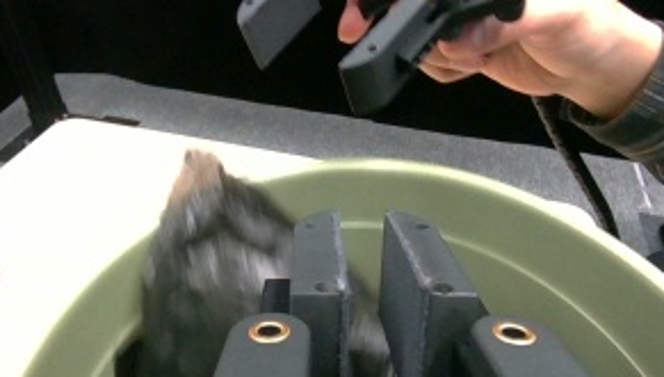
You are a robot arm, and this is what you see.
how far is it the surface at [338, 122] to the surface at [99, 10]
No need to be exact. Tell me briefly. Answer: approx 79 centimeters
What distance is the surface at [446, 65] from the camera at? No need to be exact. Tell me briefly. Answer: Somewhere near 26 centimeters.
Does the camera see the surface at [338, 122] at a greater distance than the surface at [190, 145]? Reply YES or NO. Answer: YES
